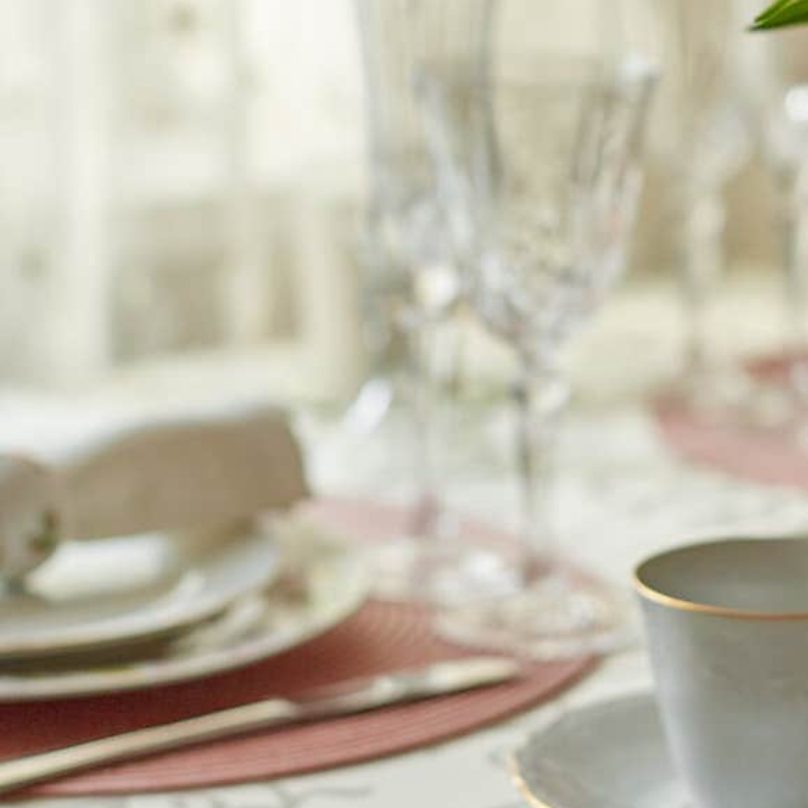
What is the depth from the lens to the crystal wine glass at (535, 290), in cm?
93.8
